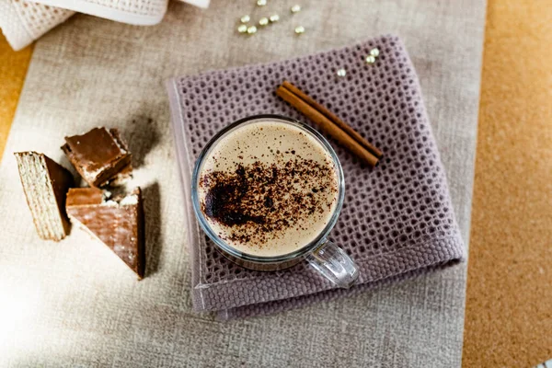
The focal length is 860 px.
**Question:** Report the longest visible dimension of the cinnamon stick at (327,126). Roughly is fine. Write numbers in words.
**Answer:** eight centimetres

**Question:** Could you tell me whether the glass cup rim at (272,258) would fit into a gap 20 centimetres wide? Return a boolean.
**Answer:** true

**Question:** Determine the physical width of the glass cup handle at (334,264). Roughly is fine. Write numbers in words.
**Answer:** two centimetres

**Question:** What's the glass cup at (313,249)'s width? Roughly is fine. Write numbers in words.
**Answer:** eight centimetres

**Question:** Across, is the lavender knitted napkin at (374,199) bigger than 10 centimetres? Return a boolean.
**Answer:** true

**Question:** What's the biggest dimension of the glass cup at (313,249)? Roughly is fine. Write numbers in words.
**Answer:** eleven centimetres

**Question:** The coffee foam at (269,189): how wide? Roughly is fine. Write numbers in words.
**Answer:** eight centimetres

